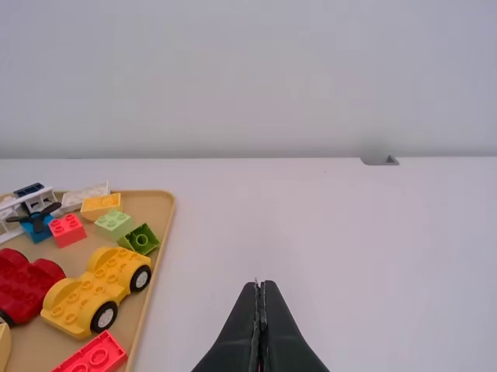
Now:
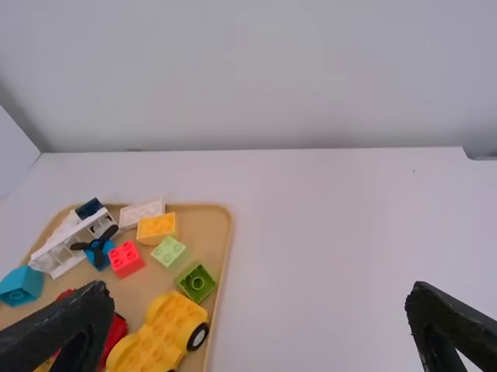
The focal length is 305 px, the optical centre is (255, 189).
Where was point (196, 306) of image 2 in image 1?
[140, 255]
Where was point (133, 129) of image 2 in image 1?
[80, 136]
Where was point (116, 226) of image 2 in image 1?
[59, 203]
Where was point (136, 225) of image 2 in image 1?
[79, 204]
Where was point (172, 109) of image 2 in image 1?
[121, 118]
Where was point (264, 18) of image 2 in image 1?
[207, 44]
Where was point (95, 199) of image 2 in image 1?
[38, 183]
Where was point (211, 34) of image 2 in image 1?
[163, 52]
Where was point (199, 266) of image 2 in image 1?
[144, 224]
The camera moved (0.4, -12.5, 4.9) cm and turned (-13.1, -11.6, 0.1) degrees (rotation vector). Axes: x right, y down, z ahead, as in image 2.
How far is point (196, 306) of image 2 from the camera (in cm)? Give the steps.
In image 1: (140, 255)
Lens distortion: small
Without the rotation = (140, 255) rotated by (13.1, 11.6, -0.1) degrees = (208, 183)
Shift in y = 183 - 306 = -123 px
Pixels from centre = 183 - 189 = -6 px
Depth = (focal length * move down - pixels from centre * move ahead) / shift = (305 * (-12.5) - (-6) * 4.9) / (-123) = (-3812.5 - (-29.4)) / (-123) = -3783.1 / (-123) = 30.8 cm
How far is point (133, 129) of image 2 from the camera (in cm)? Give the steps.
In image 1: (80, 136)
Lens distortion: small
Without the rotation = (80, 136) rotated by (13.1, 11.6, -0.1) degrees = (146, 68)
Shift in y = 68 - 129 = -61 px
Pixels from centre = 68 - 189 = -121 px
Depth = (focal length * move down - pixels from centre * move ahead) / shift = (305 * (-12.5) - (-121) * 4.9) / (-61) = (-3812.5 - (-592.9)) / (-61) = -3219.6 / (-61) = 52.8 cm
